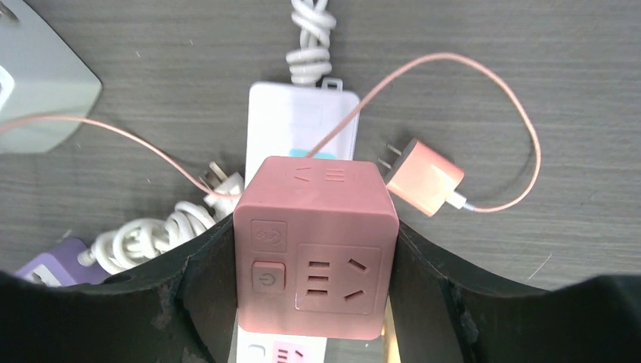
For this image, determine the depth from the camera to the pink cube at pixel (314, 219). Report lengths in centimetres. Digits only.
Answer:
11.1
